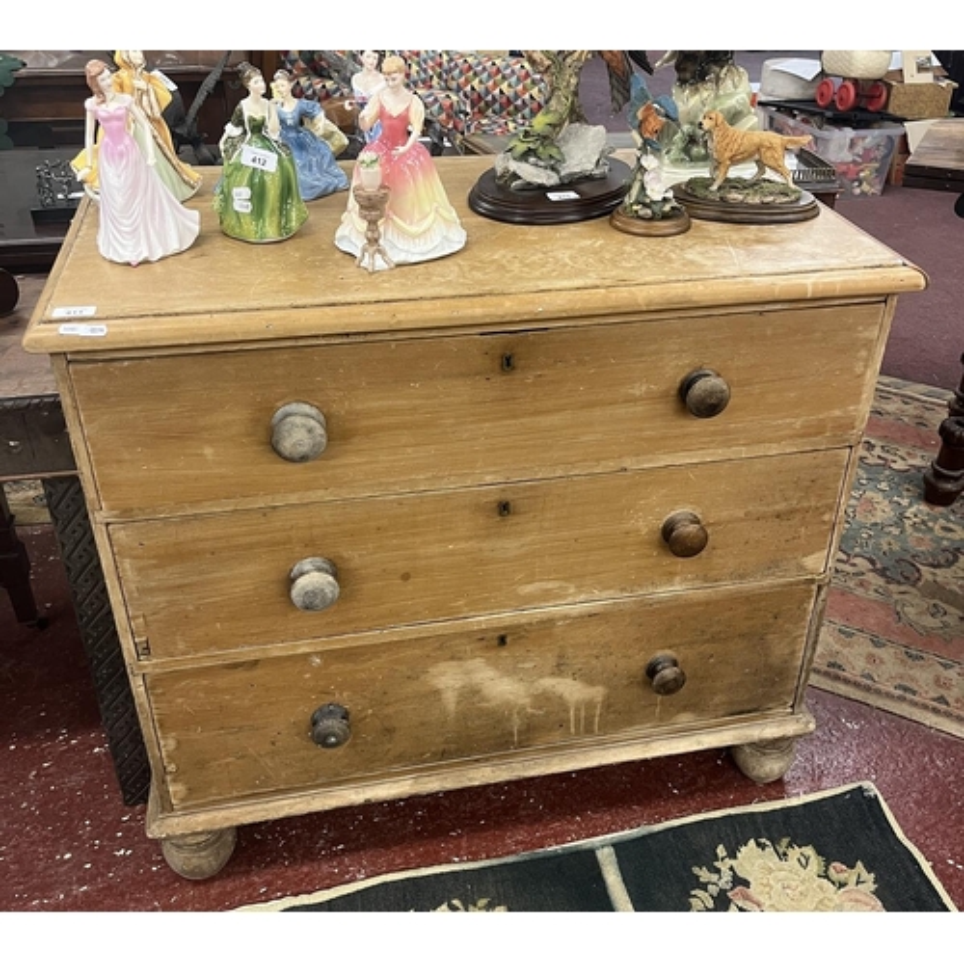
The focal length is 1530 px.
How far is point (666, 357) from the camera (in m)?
1.688
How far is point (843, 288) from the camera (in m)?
1.663
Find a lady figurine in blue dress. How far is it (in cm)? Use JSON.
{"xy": [307, 141], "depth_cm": 182.9}
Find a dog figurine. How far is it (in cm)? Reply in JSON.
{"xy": [747, 149], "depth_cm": 177.2}
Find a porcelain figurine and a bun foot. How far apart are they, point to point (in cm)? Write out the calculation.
Porcelain figurine: pixel (403, 180), depth ≈ 165.5 cm
Bun foot: pixel (199, 853), depth ≈ 192.8 cm
Gap across the image ≈ 83.7 cm
Depth gap = 192.8 − 165.5 = 27.3 cm
Straight-line distance = √(gap across the image² + depth gap²) = √(83.7² + 27.3²) = 88.0 cm
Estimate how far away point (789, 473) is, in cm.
180.1
